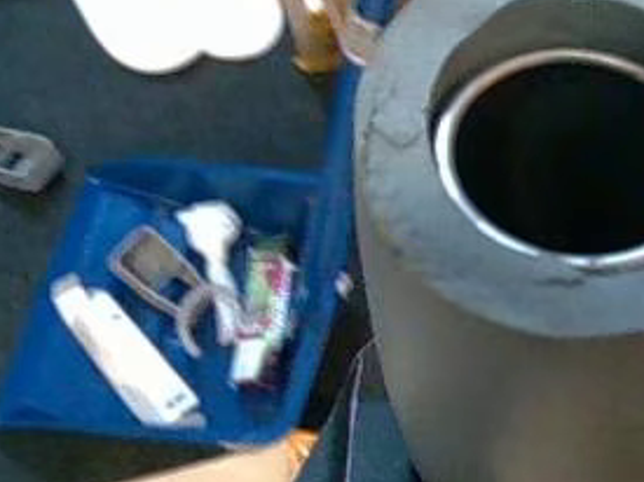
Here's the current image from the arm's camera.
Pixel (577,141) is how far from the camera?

Around 6.4cm.

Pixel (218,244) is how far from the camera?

Around 88.0cm.

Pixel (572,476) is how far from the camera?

Around 6.1cm.

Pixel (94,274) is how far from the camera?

Around 88.8cm.

